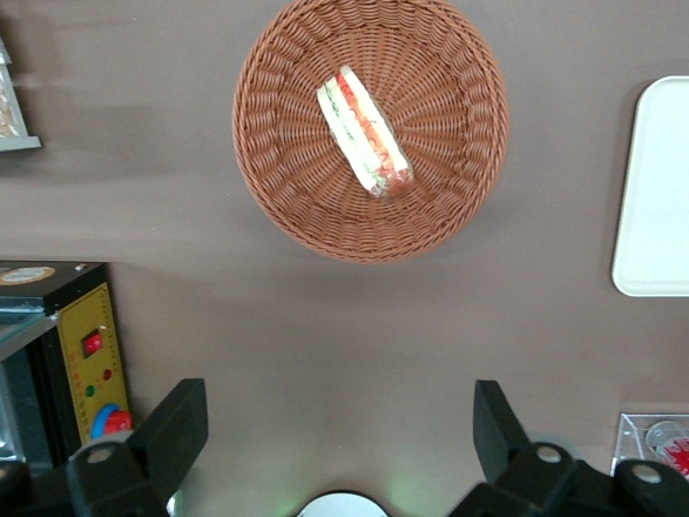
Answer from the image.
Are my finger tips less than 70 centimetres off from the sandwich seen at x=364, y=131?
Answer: Yes.
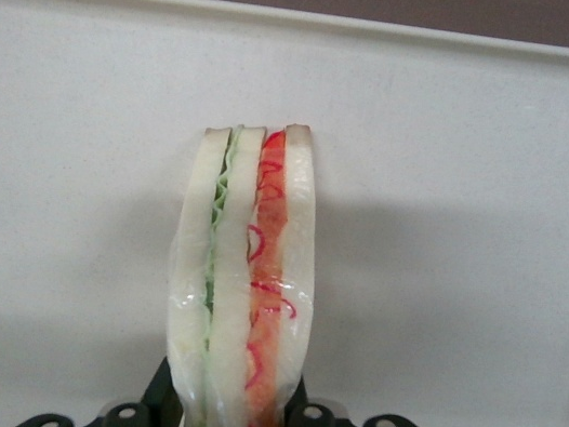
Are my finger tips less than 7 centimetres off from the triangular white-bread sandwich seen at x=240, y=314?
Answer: Yes.
